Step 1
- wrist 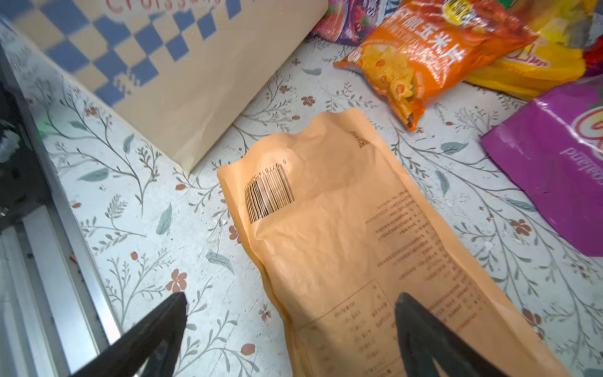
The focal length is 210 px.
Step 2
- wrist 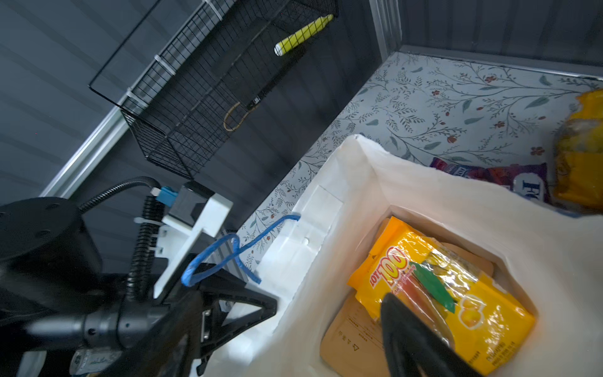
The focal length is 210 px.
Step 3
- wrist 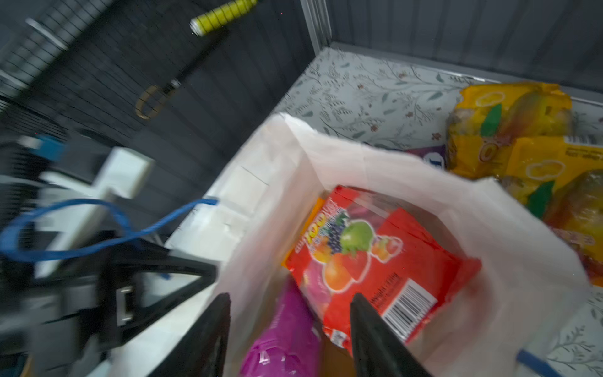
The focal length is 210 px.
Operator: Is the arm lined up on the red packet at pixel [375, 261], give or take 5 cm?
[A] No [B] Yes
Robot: A
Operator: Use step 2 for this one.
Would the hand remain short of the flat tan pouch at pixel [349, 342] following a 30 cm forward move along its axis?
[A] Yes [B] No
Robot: B
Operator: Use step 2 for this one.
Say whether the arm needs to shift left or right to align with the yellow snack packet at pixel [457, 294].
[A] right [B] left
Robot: A
